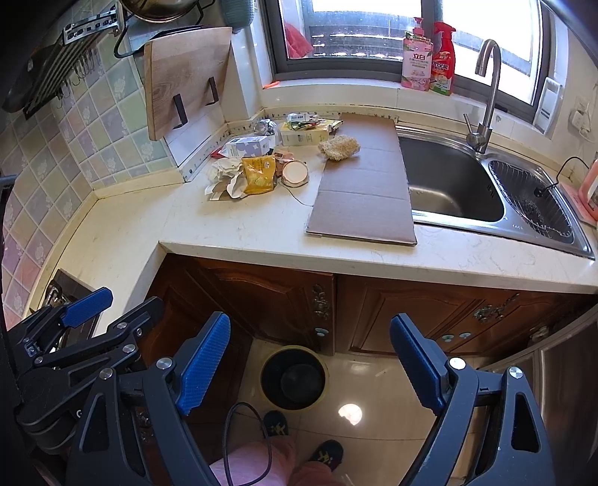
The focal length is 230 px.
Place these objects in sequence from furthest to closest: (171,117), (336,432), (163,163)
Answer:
(336,432)
(163,163)
(171,117)

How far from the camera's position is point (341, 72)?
615 mm

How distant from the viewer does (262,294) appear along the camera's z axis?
500 millimetres

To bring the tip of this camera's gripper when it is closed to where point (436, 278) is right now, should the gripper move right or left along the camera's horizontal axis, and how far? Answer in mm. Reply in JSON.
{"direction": "right", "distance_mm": 199}

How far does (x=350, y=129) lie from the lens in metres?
0.56

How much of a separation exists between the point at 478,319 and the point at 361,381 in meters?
0.61

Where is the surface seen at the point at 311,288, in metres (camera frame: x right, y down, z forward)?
(0.010, 0.056, 0.416)

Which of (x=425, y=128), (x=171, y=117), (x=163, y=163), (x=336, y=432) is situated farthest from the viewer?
(x=336, y=432)

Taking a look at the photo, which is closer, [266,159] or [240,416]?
[266,159]

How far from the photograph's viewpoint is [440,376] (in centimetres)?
6.3

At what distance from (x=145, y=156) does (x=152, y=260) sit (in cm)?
30.8

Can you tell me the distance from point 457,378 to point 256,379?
1.03m

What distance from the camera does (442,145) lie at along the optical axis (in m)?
0.55

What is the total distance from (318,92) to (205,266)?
62.4cm

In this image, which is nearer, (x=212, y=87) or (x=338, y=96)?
(x=212, y=87)

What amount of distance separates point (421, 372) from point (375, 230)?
288 millimetres

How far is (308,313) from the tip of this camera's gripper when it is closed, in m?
0.41

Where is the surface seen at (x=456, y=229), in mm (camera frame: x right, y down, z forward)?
(260, -48, 338)

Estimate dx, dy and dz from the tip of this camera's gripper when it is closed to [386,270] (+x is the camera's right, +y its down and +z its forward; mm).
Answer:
(116, -18, 195)

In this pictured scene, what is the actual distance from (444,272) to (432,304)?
153 millimetres

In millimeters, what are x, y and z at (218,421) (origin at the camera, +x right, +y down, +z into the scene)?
(-344, 638, 690)

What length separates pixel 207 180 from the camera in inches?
19.27

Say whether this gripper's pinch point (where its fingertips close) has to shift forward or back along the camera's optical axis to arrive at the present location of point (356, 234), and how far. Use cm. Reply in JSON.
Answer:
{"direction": "forward", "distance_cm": 21.0}

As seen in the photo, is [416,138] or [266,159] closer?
[266,159]

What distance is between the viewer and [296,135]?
0.51 metres

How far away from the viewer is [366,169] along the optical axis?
1.444 feet

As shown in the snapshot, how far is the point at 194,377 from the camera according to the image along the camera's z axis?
0.07 m
